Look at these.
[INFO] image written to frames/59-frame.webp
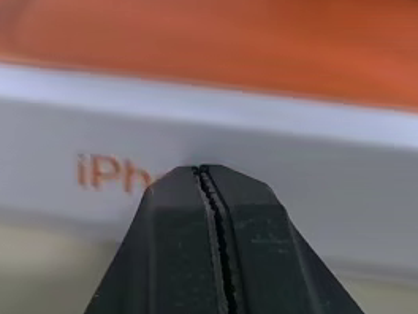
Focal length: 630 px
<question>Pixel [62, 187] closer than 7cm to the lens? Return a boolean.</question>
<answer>False</answer>
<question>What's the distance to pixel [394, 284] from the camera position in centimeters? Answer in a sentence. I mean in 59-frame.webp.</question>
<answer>I'd estimate 11.9cm.</answer>
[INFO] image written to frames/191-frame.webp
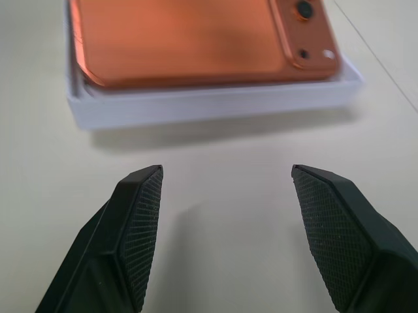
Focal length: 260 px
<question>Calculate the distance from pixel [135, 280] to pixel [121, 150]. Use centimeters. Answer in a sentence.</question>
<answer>That's roughly 8.6cm.</answer>
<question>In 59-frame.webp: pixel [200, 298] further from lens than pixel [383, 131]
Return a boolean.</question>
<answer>False</answer>
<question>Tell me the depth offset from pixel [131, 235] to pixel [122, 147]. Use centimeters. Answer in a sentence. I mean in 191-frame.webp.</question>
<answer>Pixel [122, 147] is farther by 7.7cm.</answer>
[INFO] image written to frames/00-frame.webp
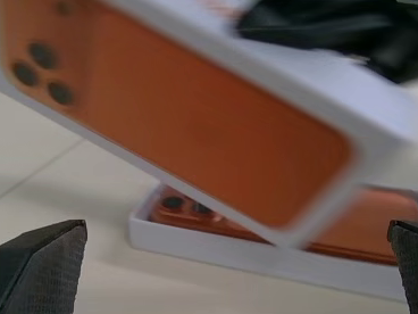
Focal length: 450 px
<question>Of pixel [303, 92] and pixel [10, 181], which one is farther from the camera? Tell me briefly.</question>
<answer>Probably pixel [10, 181].</answer>
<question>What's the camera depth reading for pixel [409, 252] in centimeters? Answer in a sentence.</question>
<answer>It's roughly 9.2cm from the lens.</answer>
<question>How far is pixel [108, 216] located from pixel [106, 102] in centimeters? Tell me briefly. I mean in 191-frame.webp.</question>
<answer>Estimated: 7.7cm.</answer>
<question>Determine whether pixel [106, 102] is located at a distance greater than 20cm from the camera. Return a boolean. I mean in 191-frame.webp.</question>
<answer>False</answer>
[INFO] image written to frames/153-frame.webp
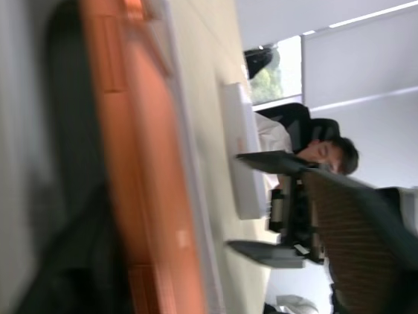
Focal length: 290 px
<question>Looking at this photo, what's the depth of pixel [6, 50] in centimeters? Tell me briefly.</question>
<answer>8.4cm or so.</answer>
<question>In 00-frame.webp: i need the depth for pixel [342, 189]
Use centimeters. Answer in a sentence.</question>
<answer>It's roughly 17.0cm from the lens.</answer>
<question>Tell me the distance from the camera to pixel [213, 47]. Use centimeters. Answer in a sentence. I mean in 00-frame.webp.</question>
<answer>The depth is 15.5cm.</answer>
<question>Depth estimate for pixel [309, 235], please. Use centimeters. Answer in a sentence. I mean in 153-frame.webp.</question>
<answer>It's roughly 23.7cm from the lens.</answer>
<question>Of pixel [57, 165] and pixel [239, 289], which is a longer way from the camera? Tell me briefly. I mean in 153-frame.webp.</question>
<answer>Farther: pixel [239, 289]</answer>
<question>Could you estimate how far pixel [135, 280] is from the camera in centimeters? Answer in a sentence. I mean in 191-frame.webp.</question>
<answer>It's roughly 6.6cm from the lens.</answer>
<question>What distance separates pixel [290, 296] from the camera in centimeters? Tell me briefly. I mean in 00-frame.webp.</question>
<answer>Roughly 22.7cm.</answer>
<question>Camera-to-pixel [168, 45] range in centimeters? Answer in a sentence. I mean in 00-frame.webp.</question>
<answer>It's about 16.0cm away.</answer>
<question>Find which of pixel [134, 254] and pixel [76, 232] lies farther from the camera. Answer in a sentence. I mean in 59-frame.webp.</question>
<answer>That's pixel [76, 232].</answer>
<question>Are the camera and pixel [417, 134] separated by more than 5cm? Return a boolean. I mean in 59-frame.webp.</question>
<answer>True</answer>
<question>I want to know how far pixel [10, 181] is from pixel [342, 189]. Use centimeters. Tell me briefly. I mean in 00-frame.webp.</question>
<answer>About 25.2cm.</answer>
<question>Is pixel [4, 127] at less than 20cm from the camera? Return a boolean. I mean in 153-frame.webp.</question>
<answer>True</answer>
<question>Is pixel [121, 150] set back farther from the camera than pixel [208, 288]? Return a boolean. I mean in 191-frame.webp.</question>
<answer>True</answer>
